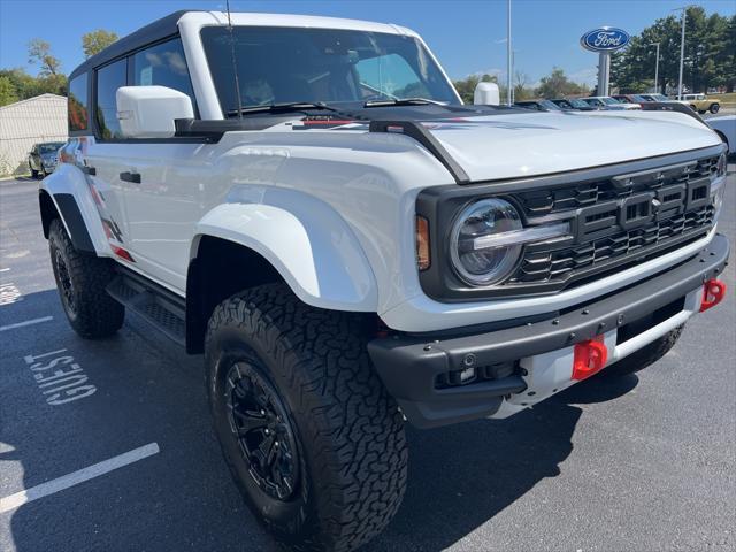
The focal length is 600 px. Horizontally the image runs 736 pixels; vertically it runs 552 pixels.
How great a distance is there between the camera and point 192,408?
3.47 m

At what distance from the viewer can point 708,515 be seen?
7.74ft

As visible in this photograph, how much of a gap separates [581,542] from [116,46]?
3.75 m

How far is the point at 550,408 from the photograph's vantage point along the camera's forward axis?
10.8ft

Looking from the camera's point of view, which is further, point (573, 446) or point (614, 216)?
point (573, 446)

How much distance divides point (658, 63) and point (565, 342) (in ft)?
263

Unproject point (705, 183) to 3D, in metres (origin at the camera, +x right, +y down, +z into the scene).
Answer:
(1.39, -0.38, 2.46)

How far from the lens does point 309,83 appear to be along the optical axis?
3029mm

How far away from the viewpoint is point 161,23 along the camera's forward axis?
3.09 m

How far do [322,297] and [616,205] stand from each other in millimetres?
1028

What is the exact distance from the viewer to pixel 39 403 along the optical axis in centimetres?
369

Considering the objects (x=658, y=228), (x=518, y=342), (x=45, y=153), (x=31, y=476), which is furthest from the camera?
(x=45, y=153)

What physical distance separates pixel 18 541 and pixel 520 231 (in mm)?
2315

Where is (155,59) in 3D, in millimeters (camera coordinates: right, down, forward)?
(-1148, -1172, 3229)

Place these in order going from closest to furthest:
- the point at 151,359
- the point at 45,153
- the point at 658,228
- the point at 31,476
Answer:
the point at 658,228 → the point at 31,476 → the point at 151,359 → the point at 45,153

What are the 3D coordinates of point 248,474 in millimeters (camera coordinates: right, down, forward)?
(-474, 789, 2375)

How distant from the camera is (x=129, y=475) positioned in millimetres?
2828

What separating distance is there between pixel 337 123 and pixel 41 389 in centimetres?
283

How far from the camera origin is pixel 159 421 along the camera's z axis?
131 inches

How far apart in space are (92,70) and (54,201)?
1.02 metres

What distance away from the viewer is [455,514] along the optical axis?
2.46 m

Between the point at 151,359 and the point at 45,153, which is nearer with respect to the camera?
the point at 151,359

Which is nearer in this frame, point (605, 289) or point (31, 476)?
point (605, 289)
